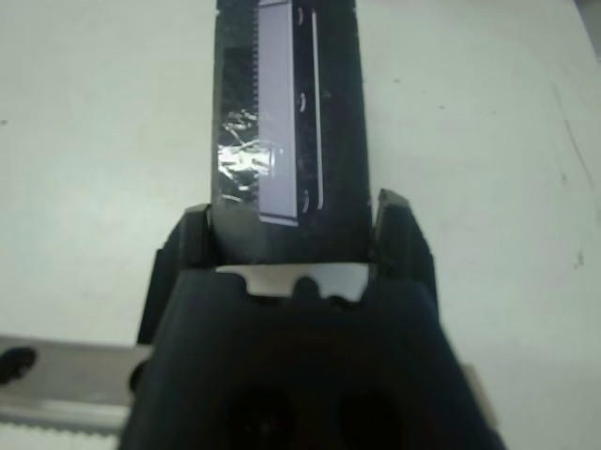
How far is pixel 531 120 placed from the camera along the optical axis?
0.550 feet

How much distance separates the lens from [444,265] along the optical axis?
133mm

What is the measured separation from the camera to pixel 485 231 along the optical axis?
14.1 centimetres

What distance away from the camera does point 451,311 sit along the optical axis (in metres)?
0.127

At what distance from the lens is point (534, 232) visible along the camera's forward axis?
0.472ft

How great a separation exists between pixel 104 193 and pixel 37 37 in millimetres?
109

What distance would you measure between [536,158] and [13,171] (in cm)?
27.4

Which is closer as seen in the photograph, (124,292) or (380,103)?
(124,292)

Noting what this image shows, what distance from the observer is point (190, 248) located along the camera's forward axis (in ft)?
0.272

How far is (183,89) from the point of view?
0.484 feet

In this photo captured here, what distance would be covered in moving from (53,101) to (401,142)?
0.595 feet

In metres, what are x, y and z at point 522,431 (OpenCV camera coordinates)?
(0.102, 0.089, 0.114)

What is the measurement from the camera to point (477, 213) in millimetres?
144

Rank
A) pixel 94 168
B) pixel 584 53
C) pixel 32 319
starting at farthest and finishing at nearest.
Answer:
pixel 584 53 → pixel 94 168 → pixel 32 319

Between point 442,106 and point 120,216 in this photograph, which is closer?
point 120,216

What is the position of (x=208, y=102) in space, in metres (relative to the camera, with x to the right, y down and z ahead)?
(-0.040, -0.066, 0.147)

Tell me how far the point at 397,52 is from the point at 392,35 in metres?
0.015

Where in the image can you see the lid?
(286, 121)
